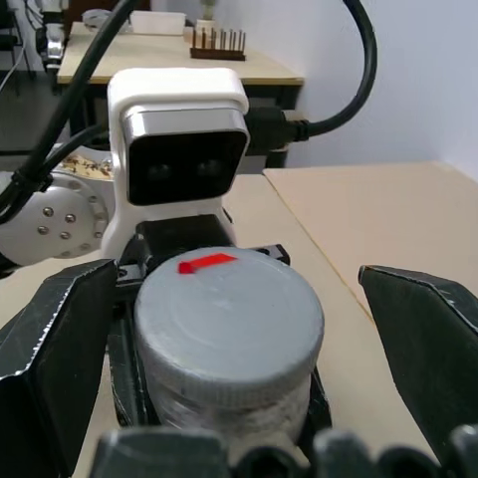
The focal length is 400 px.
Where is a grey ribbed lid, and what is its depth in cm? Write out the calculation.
Pixel: (231, 331)
Endpoints: (136, 328), (323, 328)
Apparent size = 323 − 136 = 187 px
Physical size ≈ 4.3 cm
Distance = focal length × physical size ÷ apparent size = 400 × 4.3 ÷ 187 = 9.2 cm
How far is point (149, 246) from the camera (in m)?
0.145
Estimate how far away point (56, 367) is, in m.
0.063
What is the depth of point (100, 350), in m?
0.083
